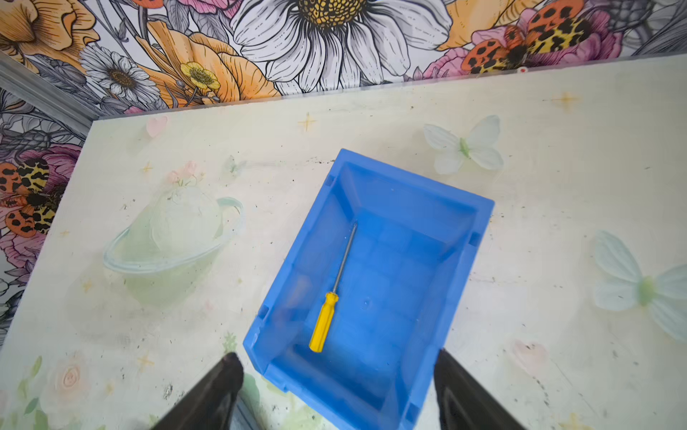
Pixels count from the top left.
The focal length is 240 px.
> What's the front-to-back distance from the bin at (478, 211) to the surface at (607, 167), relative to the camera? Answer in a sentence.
The camera's distance to the surface at (607, 167) is greater than its distance to the bin at (478, 211) by 9.4 centimetres.
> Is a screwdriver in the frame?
yes
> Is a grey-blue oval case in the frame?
no
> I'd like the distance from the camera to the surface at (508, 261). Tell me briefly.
The surface at (508, 261) sits 29.2 centimetres from the camera.
